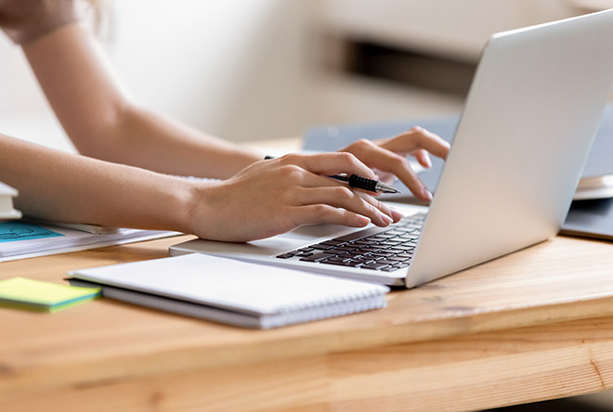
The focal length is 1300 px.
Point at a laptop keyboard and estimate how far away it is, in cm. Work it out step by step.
Pixel: (368, 247)
Edge pixels: (279, 258), (418, 238)
Size in pixels = √((418 − 279)² + (258 − 238)²) = 140 px
Actual size ≈ 11.0 cm
Depth = focal length × actual size / size in pixels = 1300 × 11.0 / 140 = 102.1 cm
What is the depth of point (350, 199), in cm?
101.9
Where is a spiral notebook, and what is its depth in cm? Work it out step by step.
Pixel: (230, 289)
Edge pixels: (71, 278), (384, 303)
Size in pixels = √((384 − 71)² + (303 − 278)²) = 314 px
Actual size ≈ 21.4 cm
Depth = focal length × actual size / size in pixels = 1300 × 21.4 / 314 = 88.6 cm
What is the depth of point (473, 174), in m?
0.936
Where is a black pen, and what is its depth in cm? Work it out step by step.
Pixel: (360, 182)
Edge pixels: (264, 158), (399, 192)
Size in pixels = √((399 − 264)² + (192 − 158)²) = 139 px
Actual size ≈ 11.1 cm
Depth = focal length × actual size / size in pixels = 1300 × 11.1 / 139 = 103.8 cm
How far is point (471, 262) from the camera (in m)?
1.000
